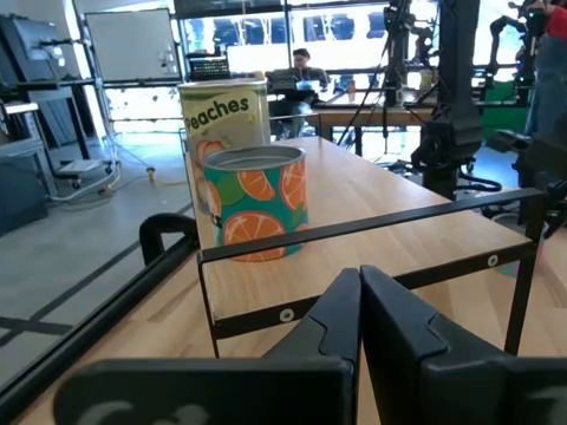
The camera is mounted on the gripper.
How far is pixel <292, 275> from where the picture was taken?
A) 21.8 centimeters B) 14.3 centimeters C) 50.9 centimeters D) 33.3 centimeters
A
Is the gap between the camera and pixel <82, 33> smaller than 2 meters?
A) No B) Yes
A
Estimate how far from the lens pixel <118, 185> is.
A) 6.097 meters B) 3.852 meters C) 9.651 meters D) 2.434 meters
B
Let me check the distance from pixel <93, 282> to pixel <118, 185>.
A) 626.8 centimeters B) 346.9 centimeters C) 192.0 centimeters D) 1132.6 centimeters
C
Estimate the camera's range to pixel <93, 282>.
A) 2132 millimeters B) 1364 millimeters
A
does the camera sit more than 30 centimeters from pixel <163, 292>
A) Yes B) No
A
